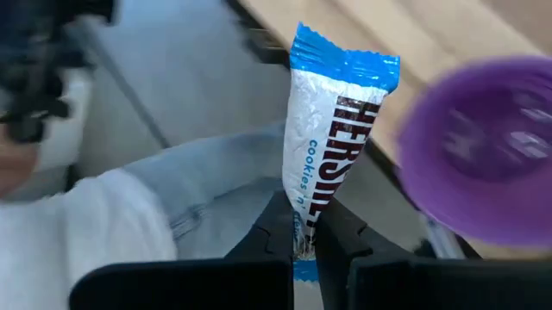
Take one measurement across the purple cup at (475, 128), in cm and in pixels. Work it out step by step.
True size ~ 14.2 cm
Edges: (475, 64), (475, 238)
Size in the image = 238 - 64 = 174 px
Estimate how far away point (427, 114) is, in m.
0.254
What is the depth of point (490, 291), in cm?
3.5
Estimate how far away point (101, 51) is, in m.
2.233
